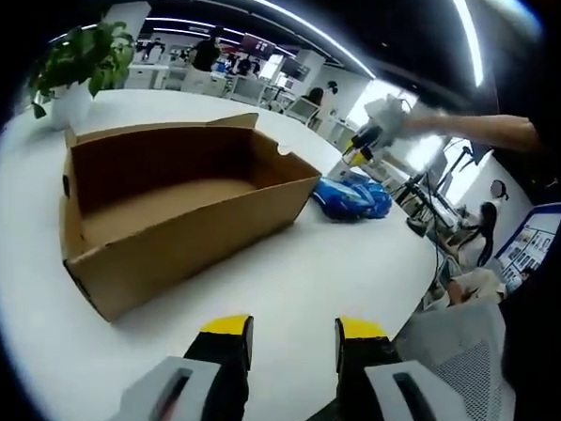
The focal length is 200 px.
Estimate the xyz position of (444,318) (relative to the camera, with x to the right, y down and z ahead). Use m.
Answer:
(0.267, 0.171, 0.202)

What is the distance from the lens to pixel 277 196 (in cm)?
21.0

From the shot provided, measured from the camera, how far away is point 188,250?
0.480 feet

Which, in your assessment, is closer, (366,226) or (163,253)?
(163,253)

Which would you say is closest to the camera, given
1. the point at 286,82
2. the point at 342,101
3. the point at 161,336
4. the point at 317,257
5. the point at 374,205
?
the point at 161,336

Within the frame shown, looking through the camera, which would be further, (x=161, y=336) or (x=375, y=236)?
(x=375, y=236)

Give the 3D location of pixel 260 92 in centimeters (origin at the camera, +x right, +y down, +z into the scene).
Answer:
(-28.9, -159.4, 232.3)

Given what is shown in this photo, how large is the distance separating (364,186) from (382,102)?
232 millimetres

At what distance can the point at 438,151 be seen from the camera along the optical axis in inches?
28.62

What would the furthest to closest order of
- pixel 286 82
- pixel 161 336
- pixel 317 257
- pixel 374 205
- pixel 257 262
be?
pixel 286 82
pixel 374 205
pixel 317 257
pixel 257 262
pixel 161 336

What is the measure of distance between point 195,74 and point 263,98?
3.380ft

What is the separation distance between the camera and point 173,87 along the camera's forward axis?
2.145 metres

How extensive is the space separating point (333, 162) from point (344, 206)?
0.415 meters

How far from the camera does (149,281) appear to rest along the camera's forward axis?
0.125 m

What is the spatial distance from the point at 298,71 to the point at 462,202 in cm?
402.0

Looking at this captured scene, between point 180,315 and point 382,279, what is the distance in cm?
31.0

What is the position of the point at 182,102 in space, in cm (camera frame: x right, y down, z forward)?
(-38.4, -42.3, 62.0)

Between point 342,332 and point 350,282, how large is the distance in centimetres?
19.7

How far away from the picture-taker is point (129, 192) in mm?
210

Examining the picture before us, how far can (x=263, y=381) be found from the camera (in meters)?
0.121

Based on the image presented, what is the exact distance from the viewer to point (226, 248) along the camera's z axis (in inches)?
7.87

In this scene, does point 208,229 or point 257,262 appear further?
point 257,262

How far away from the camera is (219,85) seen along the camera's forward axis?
242.5 centimetres
